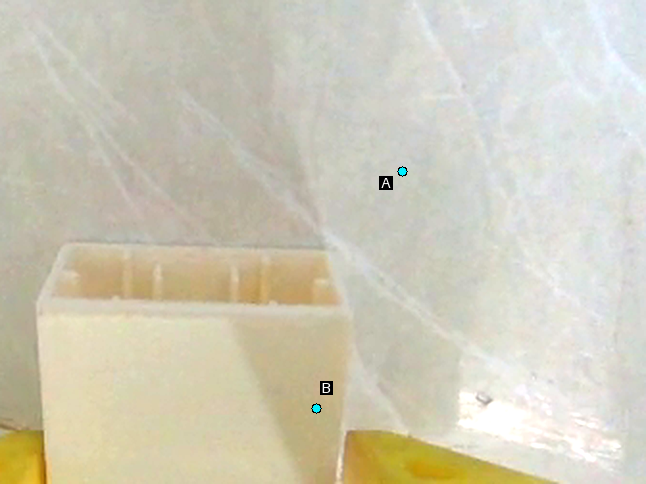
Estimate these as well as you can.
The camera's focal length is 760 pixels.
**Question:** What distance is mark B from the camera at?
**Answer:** Mark B sits about 0.082 metres away.

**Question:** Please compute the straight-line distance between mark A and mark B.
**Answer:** I'd say 0.028 metres.

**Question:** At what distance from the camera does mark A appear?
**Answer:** Depth: 0.088 metres.

